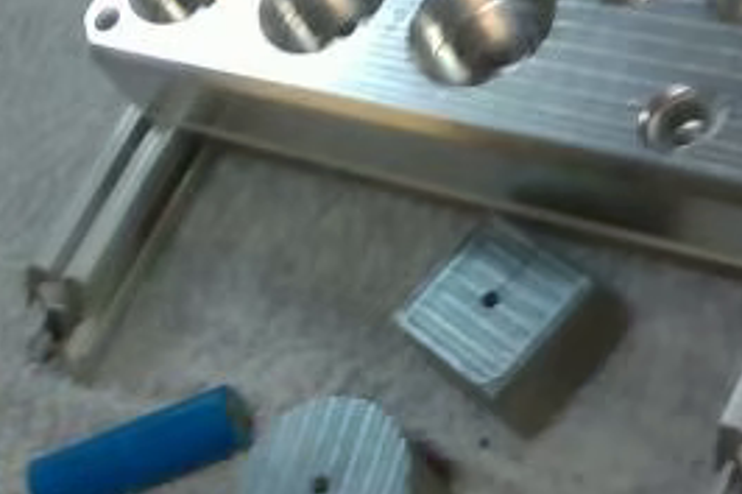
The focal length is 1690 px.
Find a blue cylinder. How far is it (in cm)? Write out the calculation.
Position in the image: (174, 439)
Opposite edges: (127, 421), (151, 484)
Size in pixels = √((151 − 127)² + (484 − 421)²) = 67 px
Actual size ≈ 1.9 cm
Distance from the camera = focal length × actual size ÷ size in pixels = 1690 × 1.9 ÷ 67 = 47.9 cm
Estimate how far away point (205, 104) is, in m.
0.492
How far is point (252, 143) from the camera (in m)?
0.502
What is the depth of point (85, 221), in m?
0.518
